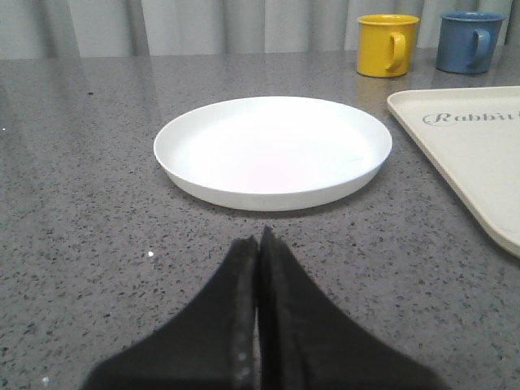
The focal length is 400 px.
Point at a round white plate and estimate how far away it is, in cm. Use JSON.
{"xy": [272, 150], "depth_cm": 34.1}
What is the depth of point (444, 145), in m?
0.333
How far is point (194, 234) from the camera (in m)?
0.240
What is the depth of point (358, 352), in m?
0.065
